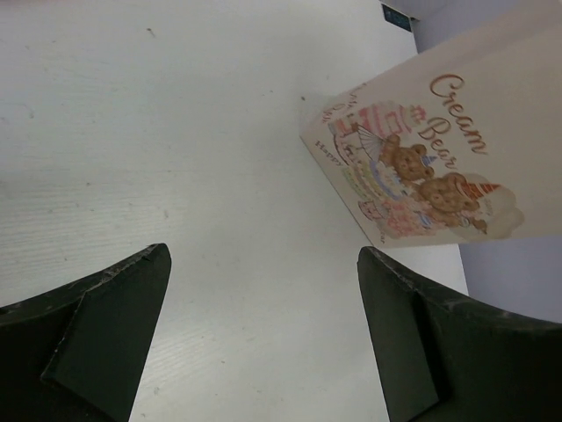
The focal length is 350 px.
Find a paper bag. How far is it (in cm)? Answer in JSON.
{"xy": [440, 151], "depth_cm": 34.9}
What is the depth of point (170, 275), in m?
0.311
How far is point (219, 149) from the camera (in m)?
0.363
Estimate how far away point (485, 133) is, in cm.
31.4
